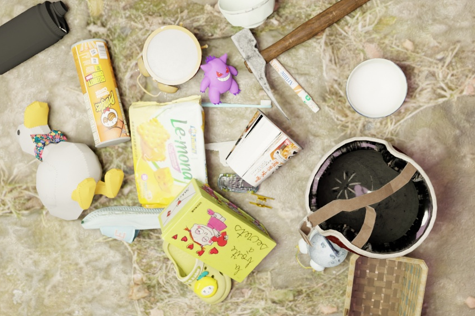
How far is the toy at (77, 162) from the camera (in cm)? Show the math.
Opposite edges: (24, 110), (117, 194)
Actual size across the view ≈ 26.8 cm
Size in pixels = sqrt((117 - 24)^2 + (194 - 110)^2) = 125 px
Focal length ≈ 510 px
Depth = focal length * actual size / size in pixels = 510 * 26.8 / 125 = 109.3 cm
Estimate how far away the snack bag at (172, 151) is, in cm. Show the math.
Opposite edges: (163, 102), (163, 208)
Actual size across the view ≈ 22.4 cm
Size in pixels = 208 - 102 = 106 px
Depth = focal length * actual size / size in pixels = 510 * 22.4 / 106 = 107.8 cm
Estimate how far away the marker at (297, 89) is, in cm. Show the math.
Opposite edges: (272, 60), (317, 111)
Actual size across the view ≈ 14.4 cm
Size in pixels = sqrt((317 - 272)^2 + (111 - 60)^2) = 68 px
Depth = focal length * actual size / size in pixels = 510 * 14.4 / 68 = 108.0 cm
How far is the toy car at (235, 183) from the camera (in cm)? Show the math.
Opposite edges: (217, 182), (257, 187)
Actual size across the view ≈ 8.8 cm
Size in pixels = sqrt((257 - 217)^2 + (187 - 182)^2) = 40 px
Depth = focal length * actual size / size in pixels = 510 * 8.8 / 40 = 112.2 cm
